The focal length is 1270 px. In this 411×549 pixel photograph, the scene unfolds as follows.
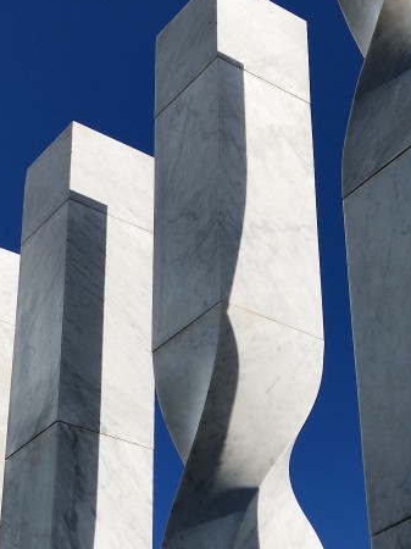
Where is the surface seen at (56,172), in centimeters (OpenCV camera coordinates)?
(-143, -98, 1229)

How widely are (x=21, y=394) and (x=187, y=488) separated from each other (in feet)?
10.5

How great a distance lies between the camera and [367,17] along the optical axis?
25.8 ft

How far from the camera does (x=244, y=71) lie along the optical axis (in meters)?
10.2

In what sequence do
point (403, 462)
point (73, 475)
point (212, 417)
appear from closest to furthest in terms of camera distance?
point (403, 462)
point (212, 417)
point (73, 475)

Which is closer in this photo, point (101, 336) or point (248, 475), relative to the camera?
point (248, 475)

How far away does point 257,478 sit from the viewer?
860 cm

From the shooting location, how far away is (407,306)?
618cm

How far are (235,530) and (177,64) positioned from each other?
4.16m

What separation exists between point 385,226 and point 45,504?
15.3 feet

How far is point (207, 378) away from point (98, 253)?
333 centimetres

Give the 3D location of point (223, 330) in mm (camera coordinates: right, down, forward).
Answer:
(125, 378, 8651)

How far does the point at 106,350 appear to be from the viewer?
36.5ft

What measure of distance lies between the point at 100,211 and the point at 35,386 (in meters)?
1.85

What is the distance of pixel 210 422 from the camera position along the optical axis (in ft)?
27.9

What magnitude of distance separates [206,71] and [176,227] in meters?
1.35

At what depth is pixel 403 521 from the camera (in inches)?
224

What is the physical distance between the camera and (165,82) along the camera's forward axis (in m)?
10.8

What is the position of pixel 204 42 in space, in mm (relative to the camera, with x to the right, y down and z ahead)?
(-9, -1879, 10333)

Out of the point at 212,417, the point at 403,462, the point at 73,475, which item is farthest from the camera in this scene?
the point at 73,475

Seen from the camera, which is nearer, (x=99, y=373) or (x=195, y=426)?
(x=195, y=426)

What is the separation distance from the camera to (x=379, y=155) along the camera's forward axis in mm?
6792

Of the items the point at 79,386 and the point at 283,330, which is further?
the point at 79,386
